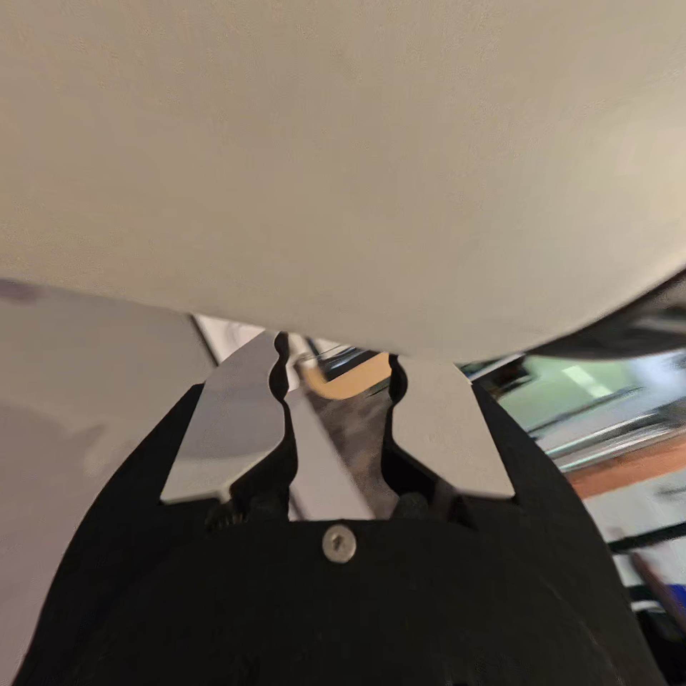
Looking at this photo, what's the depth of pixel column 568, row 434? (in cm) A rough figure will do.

339 centimeters

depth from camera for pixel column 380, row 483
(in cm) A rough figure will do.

214 centimeters

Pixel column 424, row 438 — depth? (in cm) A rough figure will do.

7 centimeters

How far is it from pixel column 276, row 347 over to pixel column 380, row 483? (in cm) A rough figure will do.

230 centimeters

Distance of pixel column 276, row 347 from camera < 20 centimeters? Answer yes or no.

yes

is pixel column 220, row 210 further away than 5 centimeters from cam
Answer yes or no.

no

